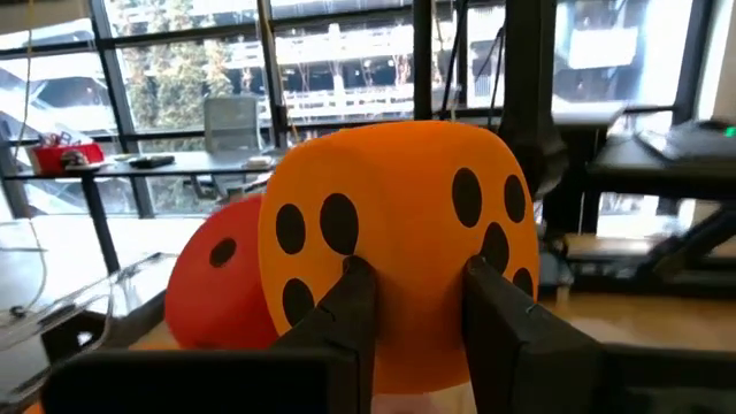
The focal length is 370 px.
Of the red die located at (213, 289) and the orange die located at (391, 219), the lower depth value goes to the orange die.
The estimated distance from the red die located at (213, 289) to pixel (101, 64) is 4.2 m.
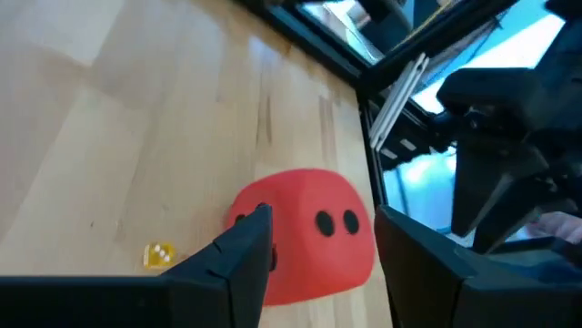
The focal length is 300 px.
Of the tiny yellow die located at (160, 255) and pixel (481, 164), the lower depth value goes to the tiny yellow die located at (160, 255).
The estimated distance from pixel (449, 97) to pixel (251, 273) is 0.2 m.
